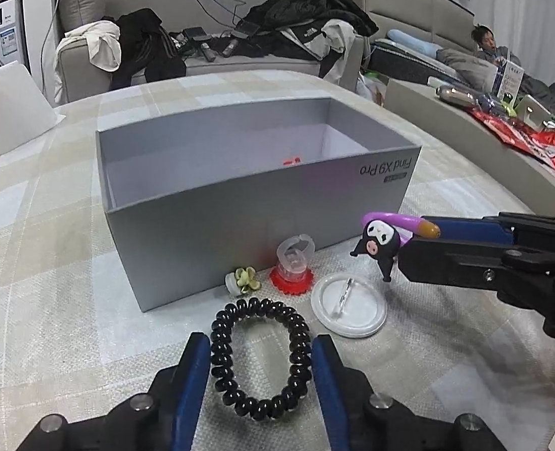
Given the point at (256,371) and the point at (418,337), return the one closer to the camera.
the point at (256,371)
If you stretched a string from the point at (455,274) straight to the point at (87,174), how long would it be?
around 0.286 metres
How much more distant from the viewpoint is the point at (87,174) than the point at (449,249)?
around 0.133 metres
